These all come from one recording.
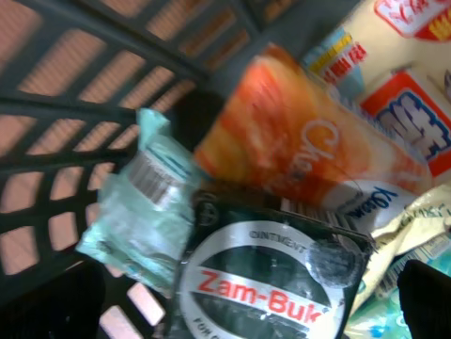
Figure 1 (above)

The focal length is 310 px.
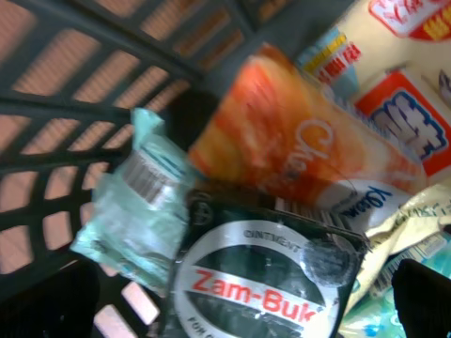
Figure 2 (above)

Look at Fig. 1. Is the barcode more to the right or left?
left
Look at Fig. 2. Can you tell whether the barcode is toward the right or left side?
left
